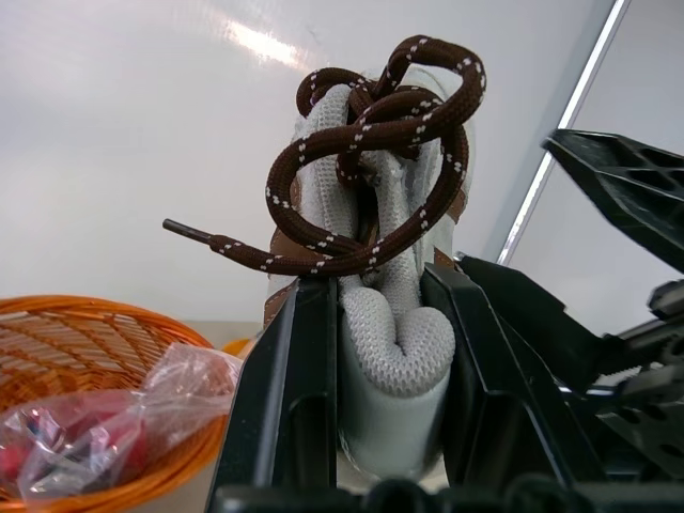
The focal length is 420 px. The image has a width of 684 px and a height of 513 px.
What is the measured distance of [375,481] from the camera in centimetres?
7.5

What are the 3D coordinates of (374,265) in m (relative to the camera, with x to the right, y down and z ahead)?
(0.006, 0.002, 0.075)

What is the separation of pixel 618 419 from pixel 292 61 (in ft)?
1.989

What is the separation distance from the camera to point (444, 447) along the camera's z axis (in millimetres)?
69

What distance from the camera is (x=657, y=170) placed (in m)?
0.105

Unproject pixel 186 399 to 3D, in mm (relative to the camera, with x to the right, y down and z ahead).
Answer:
(-134, 124, 365)

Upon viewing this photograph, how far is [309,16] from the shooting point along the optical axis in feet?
1.963

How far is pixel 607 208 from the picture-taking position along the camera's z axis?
106 millimetres

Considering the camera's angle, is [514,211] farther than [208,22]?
Yes

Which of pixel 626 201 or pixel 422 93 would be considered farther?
pixel 626 201

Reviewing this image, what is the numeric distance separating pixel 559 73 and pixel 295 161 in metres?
1.007

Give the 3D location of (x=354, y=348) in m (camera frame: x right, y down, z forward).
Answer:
(0.002, 0.015, 0.066)

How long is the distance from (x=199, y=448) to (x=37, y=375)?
7.89 inches

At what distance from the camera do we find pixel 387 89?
8.4cm

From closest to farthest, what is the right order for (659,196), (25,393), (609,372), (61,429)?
(659,196) → (609,372) → (61,429) → (25,393)

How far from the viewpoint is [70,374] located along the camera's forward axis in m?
0.426

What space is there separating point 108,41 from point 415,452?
0.584 meters

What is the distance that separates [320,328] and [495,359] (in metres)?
0.026

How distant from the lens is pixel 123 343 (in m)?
0.463

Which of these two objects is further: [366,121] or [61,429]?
[61,429]

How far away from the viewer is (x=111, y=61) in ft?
1.634

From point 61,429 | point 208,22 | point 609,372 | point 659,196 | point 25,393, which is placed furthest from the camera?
point 208,22

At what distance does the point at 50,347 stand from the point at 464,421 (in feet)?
1.594
